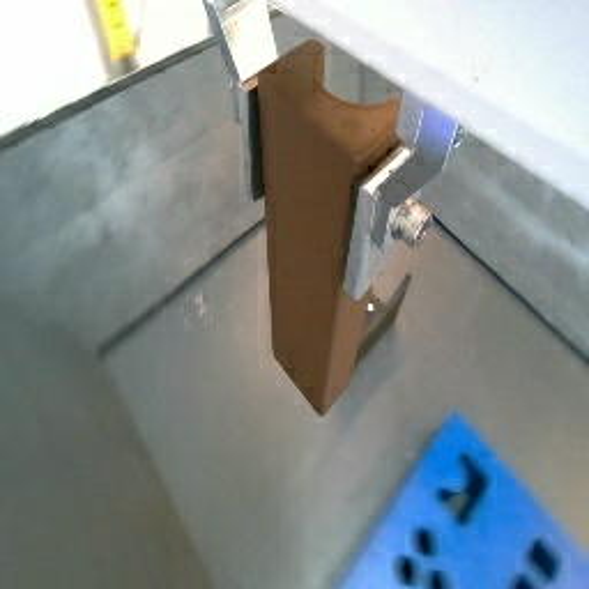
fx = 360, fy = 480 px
How far is the surface at <111, 169> from me, looking through this camera?
=> 45.4 cm from the camera.
So how far away from us is the surface at <180, 364> in this picture?
=> It's roughly 45.5 cm from the lens.
what's the real distance the surface at <440, 341> to the surface at <111, 169>
=> approx 46.2 cm
